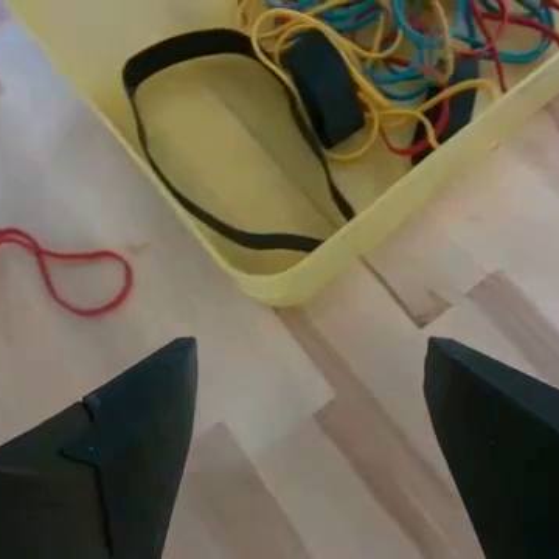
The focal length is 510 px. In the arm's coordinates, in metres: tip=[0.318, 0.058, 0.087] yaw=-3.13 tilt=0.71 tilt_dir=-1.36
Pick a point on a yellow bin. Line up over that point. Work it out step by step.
Yellow bin: at (235, 157)
Spot straight below the gripper: (339, 407)
Gap right in the picture ≈ -0.046 m
Gap up in the picture ≈ 0.118 m
Picture right, in the arm's axes = (cos(yaw), sin(yaw)) = (cos(-3.13), sin(-3.13)) = (-1.000, -0.012)
Picture up, in the arm's axes = (-sin(yaw), cos(yaw)) = (0.012, -1.000)
Move = gap right × picture right + gap up × picture up = -0.046 × (-1.000, -0.012) + 0.118 × (0.012, -1.000) = (0.047, -0.117) m
Target = tip + move = (0.318, 0.058) + (0.047, -0.117) = (0.365, -0.059) m
Length of the move = √(0.047² + (-0.117)²) = 0.126 m
Lined up already (within 0.02 m)? 0.126 ≥ 0.02, so no
